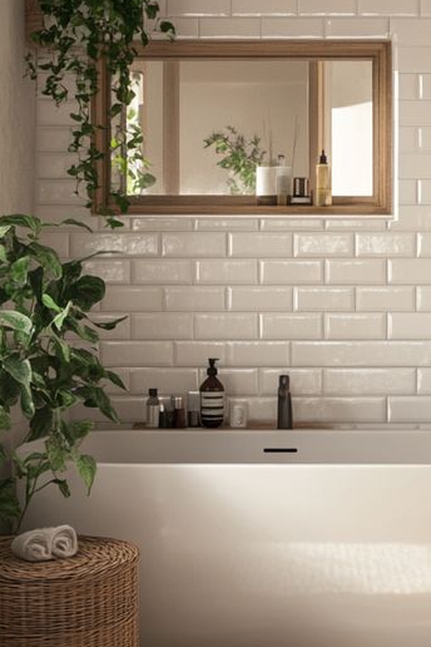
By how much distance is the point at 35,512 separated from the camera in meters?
4.54

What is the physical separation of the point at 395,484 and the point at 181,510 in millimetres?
676

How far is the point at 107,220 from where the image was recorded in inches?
214

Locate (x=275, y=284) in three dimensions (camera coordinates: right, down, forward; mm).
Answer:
(234, -156, 5470)

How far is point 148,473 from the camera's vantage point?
4423 mm

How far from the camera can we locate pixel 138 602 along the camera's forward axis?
443cm

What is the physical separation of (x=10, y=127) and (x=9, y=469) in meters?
1.21

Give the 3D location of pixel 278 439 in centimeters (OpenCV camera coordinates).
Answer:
(24, 44, 529)

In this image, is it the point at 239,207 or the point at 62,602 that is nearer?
the point at 62,602

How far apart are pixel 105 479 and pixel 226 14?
2.00 metres

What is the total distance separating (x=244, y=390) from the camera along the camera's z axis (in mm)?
5486

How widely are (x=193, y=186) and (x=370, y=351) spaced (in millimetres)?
958

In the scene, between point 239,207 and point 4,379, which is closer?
point 4,379

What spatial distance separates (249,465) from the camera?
14.3ft

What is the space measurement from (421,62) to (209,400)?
156 cm

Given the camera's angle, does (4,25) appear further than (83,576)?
Yes

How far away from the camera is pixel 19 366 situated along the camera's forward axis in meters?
4.03

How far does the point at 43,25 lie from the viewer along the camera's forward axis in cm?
518

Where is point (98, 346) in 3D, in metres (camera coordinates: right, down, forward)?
(-0.46, 0.09, 5.49)

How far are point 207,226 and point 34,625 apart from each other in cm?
196

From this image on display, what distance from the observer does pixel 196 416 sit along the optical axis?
5.44 m
